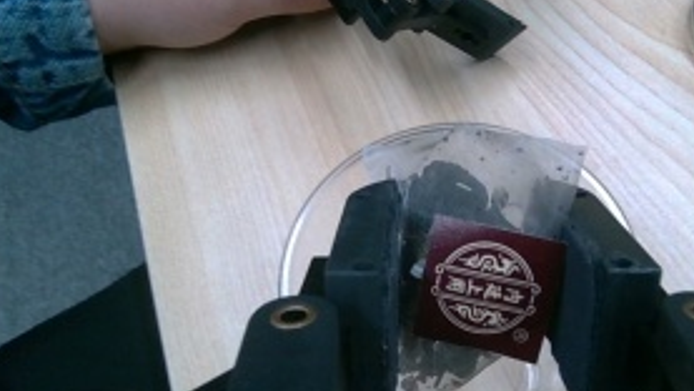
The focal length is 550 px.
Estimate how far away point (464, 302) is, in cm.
8.8
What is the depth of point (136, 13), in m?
0.24
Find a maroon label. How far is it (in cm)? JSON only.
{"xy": [492, 266], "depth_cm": 8.6}
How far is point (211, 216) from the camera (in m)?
0.23
